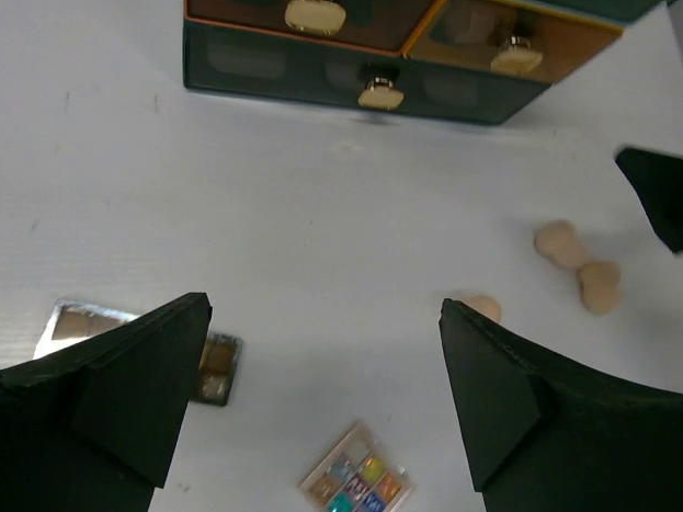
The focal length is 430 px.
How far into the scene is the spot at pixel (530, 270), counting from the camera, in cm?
It's roughly 44.9cm from the lens.
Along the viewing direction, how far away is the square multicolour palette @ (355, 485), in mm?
Looks like 331mm.
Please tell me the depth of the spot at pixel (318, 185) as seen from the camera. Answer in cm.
It's about 38.9cm away.
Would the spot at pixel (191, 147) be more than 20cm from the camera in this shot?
yes
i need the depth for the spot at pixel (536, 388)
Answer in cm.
Roughly 7.7cm from the viewpoint.
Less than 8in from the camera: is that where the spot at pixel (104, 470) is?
yes
